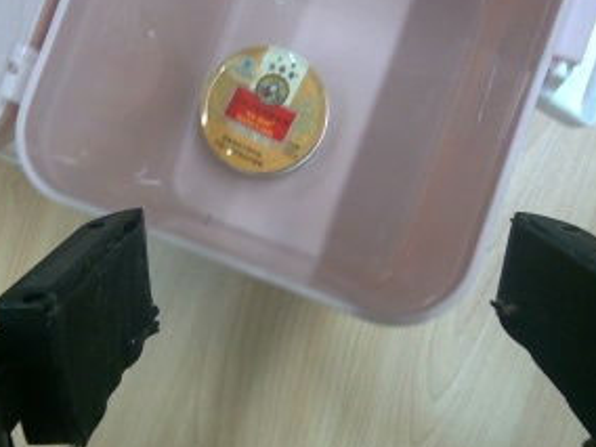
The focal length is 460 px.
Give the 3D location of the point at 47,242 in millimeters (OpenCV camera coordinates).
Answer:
(-159, 12, 282)

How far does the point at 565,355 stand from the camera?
0.081 m

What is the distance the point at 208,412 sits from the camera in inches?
10.61

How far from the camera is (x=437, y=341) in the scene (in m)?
0.259

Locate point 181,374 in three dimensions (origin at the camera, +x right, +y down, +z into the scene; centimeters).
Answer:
(-7.0, 9.1, 27.2)

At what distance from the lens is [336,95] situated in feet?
0.872

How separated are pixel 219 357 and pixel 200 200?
0.310 feet

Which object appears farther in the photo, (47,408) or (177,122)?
(177,122)

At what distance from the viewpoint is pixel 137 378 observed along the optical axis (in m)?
0.274

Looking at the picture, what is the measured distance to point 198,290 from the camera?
272 mm

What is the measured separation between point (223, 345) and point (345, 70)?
6.96 inches

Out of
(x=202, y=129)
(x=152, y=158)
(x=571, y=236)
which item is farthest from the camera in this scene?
(x=202, y=129)

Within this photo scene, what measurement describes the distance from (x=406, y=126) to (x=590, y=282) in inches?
7.81

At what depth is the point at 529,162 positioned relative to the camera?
0.258 m

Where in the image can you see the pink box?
(427, 171)

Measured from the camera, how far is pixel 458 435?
10.11 inches

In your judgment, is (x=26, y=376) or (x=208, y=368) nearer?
(x=26, y=376)

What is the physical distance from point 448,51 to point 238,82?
0.395ft
